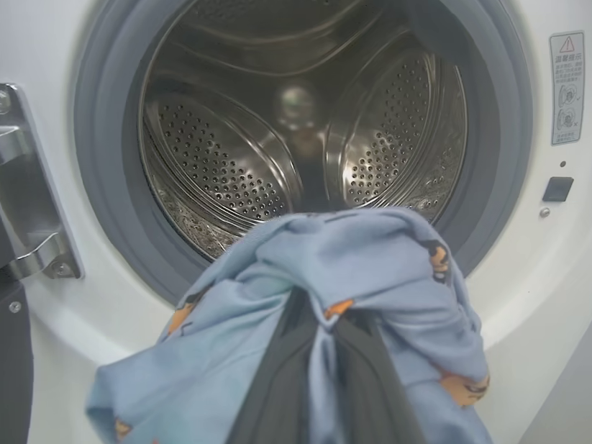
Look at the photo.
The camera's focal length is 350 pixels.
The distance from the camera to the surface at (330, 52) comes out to 500 millimeters.
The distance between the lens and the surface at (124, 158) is 246 millimeters.
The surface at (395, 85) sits 547 millimeters from the camera.
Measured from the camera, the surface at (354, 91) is 544 millimeters away.
